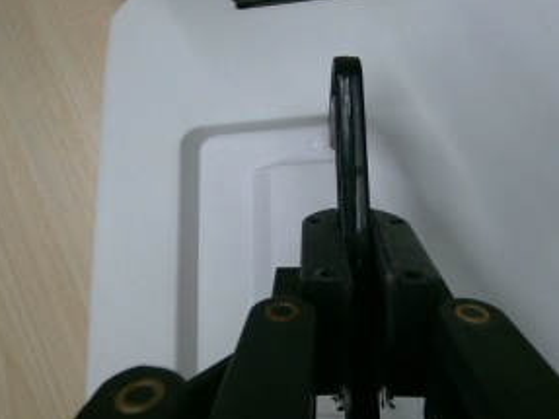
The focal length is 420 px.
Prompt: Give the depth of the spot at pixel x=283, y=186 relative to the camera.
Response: The depth is 14.4 centimetres.

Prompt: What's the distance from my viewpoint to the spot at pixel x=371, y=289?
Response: Maybe 8.6 centimetres.

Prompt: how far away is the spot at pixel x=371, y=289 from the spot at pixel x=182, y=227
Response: Straight line: 8.3 centimetres.

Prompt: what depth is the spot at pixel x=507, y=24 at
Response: Roughly 13.5 centimetres from the viewpoint.

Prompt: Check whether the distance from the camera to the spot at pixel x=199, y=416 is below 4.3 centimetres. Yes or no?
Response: No

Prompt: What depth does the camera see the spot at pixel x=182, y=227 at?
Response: It's about 14.9 centimetres away.

